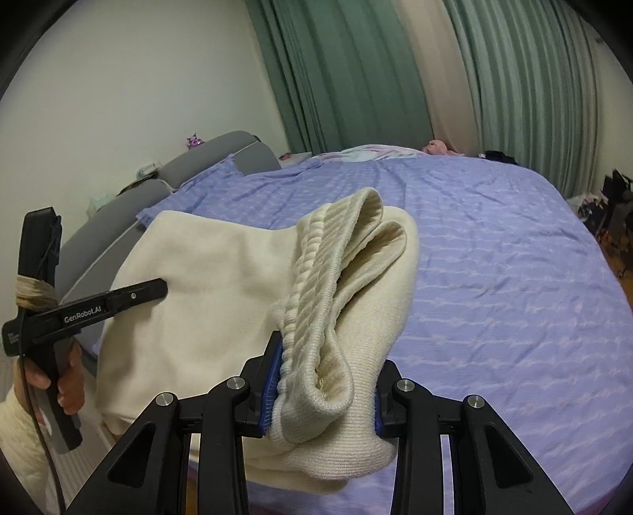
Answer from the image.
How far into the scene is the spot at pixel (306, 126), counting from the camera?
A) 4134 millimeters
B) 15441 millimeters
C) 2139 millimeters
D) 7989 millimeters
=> C) 2139 millimeters
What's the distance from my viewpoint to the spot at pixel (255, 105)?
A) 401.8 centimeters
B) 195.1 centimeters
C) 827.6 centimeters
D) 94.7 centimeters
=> B) 195.1 centimeters
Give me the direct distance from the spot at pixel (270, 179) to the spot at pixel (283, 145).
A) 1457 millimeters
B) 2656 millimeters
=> A) 1457 millimeters
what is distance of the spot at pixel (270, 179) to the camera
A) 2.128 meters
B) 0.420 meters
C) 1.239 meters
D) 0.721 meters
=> C) 1.239 meters
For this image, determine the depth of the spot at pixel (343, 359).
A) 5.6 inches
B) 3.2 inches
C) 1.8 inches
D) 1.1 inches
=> B) 3.2 inches
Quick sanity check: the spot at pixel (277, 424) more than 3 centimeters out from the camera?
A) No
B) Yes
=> B) Yes
